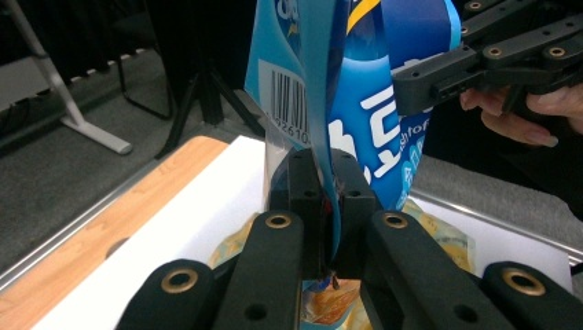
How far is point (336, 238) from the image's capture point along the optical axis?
8.3 cm

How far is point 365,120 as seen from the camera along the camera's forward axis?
0.356 feet

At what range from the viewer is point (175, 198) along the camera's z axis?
1.421 feet

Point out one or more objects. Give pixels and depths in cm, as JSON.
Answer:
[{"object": "barcode", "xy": [289, 94], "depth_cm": 12.1}]

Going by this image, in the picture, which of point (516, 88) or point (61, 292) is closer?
point (516, 88)

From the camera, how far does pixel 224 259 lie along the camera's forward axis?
0.33m

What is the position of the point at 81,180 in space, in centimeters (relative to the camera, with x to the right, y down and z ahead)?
(-92.7, 6.8, 130.7)

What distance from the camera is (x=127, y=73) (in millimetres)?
2015

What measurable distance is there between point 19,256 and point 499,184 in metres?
1.92

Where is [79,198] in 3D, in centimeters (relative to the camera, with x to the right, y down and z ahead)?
(-88.6, 13.9, 123.4)

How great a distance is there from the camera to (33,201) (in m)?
1.22

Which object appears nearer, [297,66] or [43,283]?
[297,66]

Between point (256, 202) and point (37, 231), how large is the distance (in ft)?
3.81

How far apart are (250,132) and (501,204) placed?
118.6 centimetres

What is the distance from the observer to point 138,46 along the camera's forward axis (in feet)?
7.33

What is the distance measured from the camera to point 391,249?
2.52 inches

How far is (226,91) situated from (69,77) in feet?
3.94

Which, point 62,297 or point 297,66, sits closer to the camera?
point 297,66
